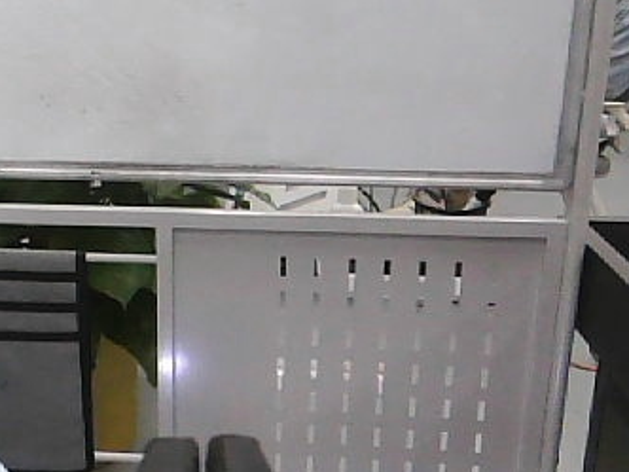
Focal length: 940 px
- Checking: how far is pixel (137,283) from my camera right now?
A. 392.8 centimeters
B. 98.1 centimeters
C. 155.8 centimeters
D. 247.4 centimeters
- C
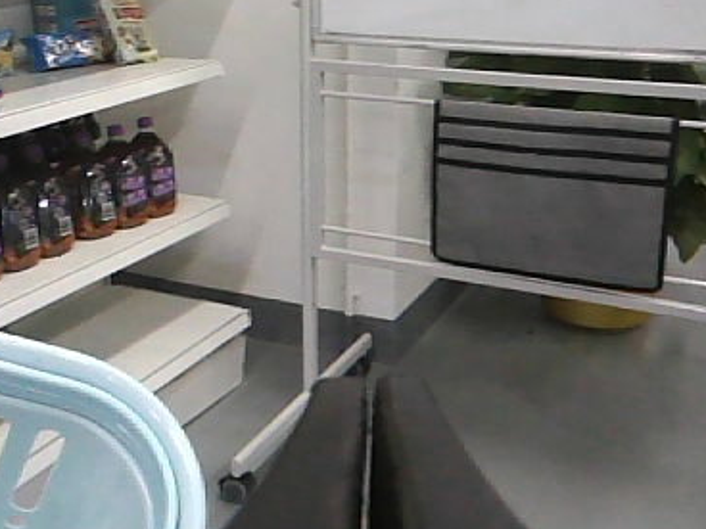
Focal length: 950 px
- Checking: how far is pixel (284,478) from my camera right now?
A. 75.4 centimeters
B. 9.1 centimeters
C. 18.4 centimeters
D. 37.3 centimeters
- B
